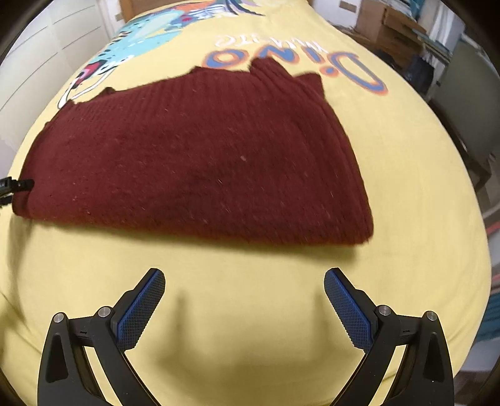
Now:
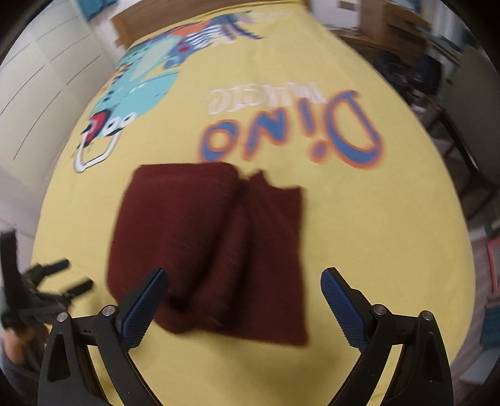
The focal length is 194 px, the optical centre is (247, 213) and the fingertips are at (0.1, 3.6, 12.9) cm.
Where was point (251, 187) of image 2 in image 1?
[264, 67]
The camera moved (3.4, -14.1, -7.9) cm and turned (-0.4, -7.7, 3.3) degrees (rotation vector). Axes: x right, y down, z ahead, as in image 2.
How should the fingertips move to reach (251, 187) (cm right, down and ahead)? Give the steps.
Match in image 1: (264, 67)
Lens distortion: too large to triangulate
Depth by eye ≈ 25.5 cm
Right of the camera = (x − centre x) × depth ÷ focal length = (251 − 247) × 25.5 ÷ 194 = 0.5 cm
Down from the camera = (y − centre y) × depth ÷ focal length = (187 − 213) × 25.5 ÷ 194 = -3.4 cm
From the fingertips = (right, down, depth) − fingertips = (0.5, -3.4, 25.5) − (0.1, 3.6, 12.9) = (0.4, -7.0, 12.6) cm
Between the fingers? no
